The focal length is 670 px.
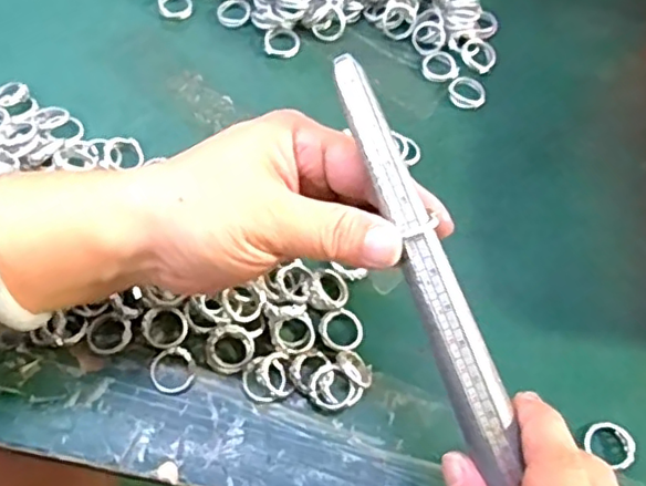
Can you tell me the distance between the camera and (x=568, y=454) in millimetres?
231

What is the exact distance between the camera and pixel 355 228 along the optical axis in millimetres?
244

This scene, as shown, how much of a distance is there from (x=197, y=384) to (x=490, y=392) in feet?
0.470

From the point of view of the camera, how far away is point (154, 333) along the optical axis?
0.328 metres

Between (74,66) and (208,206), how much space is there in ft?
0.755

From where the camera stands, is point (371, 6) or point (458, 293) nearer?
point (458, 293)

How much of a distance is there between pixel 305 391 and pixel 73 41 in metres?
0.274

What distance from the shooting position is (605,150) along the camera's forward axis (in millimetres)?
408

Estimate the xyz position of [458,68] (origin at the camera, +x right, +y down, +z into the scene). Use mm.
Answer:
(87, -112, 427)

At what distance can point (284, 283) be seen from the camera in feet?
1.131

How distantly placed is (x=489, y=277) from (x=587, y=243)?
0.210 ft

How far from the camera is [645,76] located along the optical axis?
43.5 cm

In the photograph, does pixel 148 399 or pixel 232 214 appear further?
pixel 148 399

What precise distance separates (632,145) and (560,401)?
0.588ft

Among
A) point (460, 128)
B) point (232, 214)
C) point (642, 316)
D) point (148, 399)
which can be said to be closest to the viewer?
point (232, 214)

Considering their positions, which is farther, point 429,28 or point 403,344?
point 429,28

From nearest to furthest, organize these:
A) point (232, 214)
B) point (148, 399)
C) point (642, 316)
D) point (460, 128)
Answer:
point (232, 214) < point (148, 399) < point (642, 316) < point (460, 128)

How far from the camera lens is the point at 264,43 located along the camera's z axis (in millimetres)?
427

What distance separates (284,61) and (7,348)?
0.773 feet

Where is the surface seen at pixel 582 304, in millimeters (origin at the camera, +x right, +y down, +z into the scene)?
(139, 33, 356)

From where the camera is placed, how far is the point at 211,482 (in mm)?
302

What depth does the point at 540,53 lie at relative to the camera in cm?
44.4

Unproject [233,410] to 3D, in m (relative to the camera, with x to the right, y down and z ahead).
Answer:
(-0.043, 0.080, 0.319)
